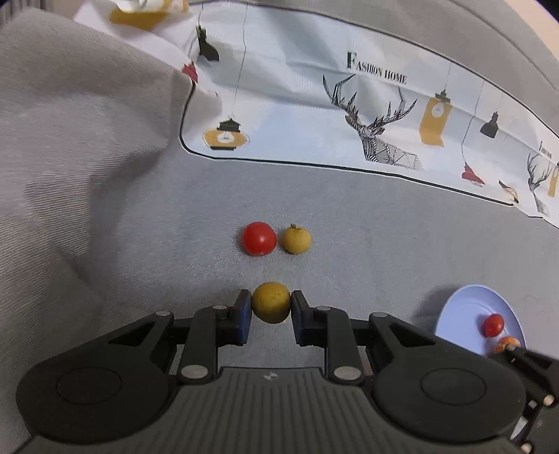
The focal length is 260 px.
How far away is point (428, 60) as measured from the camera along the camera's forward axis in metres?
0.327

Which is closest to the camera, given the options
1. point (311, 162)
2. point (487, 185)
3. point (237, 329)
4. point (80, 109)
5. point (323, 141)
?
point (237, 329)

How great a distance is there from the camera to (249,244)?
0.234 meters

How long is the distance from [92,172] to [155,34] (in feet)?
0.692

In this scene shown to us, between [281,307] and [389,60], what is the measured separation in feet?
1.430

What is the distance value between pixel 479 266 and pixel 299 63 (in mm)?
409

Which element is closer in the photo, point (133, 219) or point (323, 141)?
point (133, 219)

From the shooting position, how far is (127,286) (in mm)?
193

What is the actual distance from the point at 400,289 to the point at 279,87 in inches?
13.29

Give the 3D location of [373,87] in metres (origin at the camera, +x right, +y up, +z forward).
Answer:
(0.172, 0.248, 0.368)

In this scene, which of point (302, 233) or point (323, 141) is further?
point (323, 141)

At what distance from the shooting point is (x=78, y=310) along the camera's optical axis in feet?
0.415

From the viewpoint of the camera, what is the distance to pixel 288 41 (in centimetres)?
31.2

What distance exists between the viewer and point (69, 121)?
11.4cm

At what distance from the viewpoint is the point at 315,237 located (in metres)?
0.271

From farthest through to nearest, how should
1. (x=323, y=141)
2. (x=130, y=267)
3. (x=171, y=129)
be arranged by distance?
1. (x=323, y=141)
2. (x=171, y=129)
3. (x=130, y=267)

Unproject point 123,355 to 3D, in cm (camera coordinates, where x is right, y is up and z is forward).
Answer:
(-4.4, -3.6, 6.2)

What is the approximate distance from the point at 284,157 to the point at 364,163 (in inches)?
4.85

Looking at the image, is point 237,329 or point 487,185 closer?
point 237,329

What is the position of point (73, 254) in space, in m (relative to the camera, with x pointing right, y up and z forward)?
(-0.116, -0.012, 0.118)

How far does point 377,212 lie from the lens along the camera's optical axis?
30.8cm

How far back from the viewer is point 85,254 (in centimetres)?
13.2

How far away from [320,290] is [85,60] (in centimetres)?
26.6
